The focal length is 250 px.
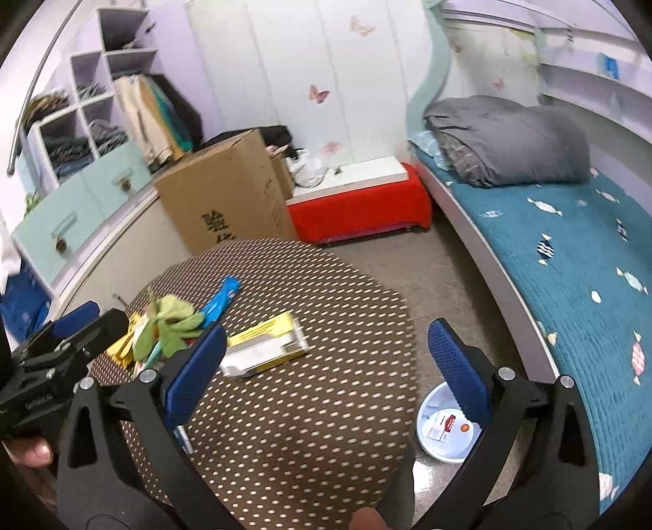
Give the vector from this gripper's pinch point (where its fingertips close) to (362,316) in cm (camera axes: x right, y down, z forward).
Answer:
(3.9, 4.0, 15.5)

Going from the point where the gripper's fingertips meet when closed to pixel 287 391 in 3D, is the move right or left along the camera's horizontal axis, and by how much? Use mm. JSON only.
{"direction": "left", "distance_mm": 43}

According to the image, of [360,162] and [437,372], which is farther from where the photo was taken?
[360,162]

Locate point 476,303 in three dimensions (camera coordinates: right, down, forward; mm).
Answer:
(689, 238, 993)

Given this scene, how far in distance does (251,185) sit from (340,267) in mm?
701

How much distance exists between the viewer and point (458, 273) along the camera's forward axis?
3.786 ft

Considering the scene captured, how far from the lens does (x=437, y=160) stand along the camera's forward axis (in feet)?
3.876

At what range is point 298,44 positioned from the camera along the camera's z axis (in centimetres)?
107.9

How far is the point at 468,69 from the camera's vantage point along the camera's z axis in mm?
1086

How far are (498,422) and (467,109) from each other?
4.876ft

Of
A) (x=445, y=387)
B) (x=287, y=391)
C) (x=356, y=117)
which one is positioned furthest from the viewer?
(x=356, y=117)

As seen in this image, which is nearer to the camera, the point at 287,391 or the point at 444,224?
the point at 287,391

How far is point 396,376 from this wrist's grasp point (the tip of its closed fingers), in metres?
0.139

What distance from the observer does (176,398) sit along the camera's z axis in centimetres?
6.0

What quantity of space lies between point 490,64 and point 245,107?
1.630 metres

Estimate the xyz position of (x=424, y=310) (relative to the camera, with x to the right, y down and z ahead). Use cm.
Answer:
(44.1, 27.0, 105.8)

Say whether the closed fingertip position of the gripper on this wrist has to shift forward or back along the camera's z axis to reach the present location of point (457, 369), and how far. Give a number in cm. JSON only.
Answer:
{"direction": "back", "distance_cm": 4.9}

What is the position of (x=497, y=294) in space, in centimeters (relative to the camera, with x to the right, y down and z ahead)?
(55.4, 14.1, 67.5)

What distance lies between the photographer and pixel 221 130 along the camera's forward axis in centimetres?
135.6

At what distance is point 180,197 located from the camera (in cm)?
92.2

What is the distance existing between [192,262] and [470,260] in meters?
1.277

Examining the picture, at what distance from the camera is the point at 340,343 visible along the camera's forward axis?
0.264 m

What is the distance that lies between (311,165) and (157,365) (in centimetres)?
130.7

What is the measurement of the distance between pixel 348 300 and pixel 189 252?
1067 mm

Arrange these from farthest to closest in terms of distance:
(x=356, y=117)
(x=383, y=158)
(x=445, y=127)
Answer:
1. (x=383, y=158)
2. (x=356, y=117)
3. (x=445, y=127)

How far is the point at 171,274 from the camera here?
0.472 meters

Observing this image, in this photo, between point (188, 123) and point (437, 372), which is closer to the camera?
point (437, 372)
